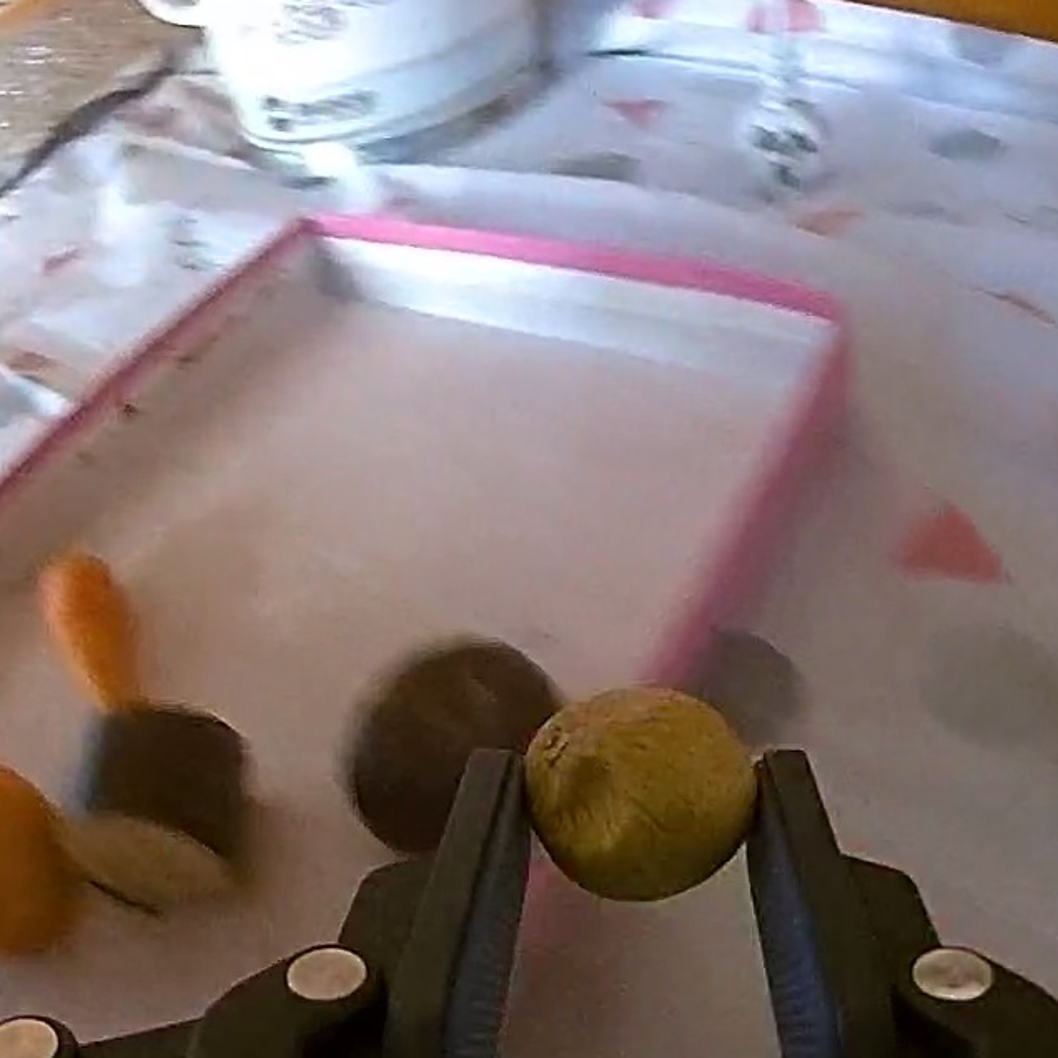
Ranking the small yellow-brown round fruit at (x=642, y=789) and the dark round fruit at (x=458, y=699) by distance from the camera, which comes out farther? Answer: dark round fruit
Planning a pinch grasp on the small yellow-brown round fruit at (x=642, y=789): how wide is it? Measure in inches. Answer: 1.0
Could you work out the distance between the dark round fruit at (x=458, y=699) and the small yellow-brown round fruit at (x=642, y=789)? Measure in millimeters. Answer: 83
